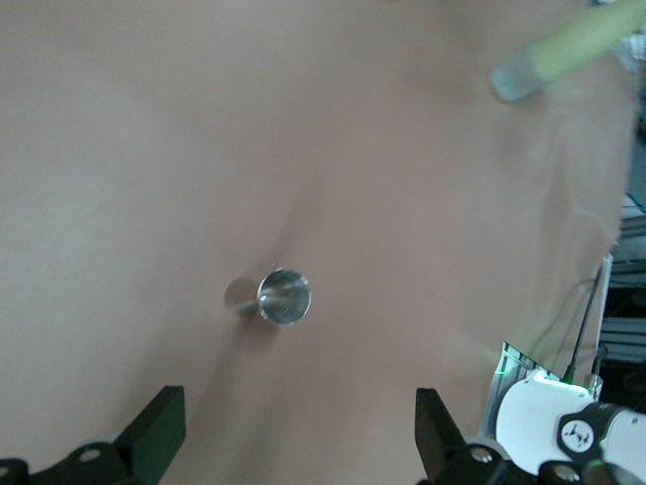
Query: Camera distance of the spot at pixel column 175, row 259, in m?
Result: The spot at pixel column 175, row 259 lies at roughly 0.393 m from the camera.
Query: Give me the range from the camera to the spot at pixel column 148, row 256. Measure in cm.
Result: The depth of the spot at pixel column 148, row 256 is 38.1 cm.
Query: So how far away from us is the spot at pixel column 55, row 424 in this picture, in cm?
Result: The spot at pixel column 55, row 424 has a depth from the camera of 32.8 cm.
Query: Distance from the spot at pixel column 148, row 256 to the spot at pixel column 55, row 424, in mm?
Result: A string stretched from the spot at pixel column 55, row 424 to the spot at pixel column 148, row 256 would measure 161 mm.
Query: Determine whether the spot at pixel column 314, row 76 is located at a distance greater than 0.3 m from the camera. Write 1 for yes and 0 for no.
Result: 1
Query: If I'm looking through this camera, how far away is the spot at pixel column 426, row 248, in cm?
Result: The spot at pixel column 426, row 248 appears at a camera distance of 56.4 cm.
